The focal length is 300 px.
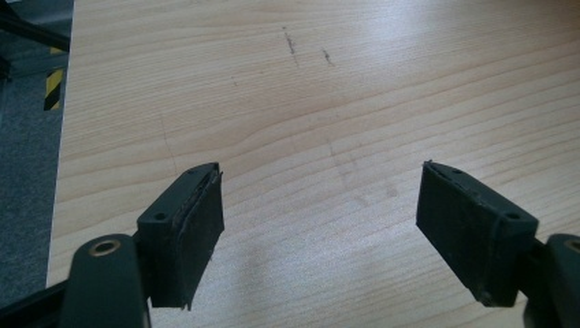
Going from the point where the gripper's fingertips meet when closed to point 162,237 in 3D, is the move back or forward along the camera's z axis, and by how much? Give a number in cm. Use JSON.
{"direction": "back", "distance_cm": 5.0}

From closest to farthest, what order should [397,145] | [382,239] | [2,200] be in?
[382,239], [397,145], [2,200]

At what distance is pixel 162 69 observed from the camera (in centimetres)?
20.1

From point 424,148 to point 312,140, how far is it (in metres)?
0.066

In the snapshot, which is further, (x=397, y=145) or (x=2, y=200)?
(x=2, y=200)

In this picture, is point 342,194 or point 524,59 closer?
point 342,194

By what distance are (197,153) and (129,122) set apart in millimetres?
49

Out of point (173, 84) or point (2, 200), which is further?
point (2, 200)

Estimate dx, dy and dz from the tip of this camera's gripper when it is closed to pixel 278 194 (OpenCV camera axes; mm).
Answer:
(-16, 9, 46)

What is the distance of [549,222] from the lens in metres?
0.154

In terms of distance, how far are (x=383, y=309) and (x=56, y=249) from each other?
0.152 meters

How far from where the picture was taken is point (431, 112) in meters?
0.186

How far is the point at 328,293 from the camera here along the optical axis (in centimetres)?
13.5

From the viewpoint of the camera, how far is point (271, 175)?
16.5cm

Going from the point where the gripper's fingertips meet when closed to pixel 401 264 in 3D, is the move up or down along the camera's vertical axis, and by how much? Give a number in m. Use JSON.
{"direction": "down", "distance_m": 0.041}

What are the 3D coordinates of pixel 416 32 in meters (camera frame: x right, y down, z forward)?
(0.093, -0.097, 0.217)

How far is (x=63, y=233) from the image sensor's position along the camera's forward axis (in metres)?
0.140

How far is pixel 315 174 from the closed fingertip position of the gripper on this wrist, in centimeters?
5.3

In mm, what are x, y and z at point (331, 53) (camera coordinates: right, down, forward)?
(29, -78, 209)

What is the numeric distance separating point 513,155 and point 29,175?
1090 millimetres

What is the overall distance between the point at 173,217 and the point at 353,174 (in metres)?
0.119

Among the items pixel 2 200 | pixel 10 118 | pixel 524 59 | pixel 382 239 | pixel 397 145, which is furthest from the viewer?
pixel 10 118

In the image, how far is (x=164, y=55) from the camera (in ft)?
0.680

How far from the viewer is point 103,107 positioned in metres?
0.184

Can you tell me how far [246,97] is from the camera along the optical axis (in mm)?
191

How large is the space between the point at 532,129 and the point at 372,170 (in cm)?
10.5

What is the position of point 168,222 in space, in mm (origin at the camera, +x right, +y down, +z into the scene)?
(-26, 12, 63)
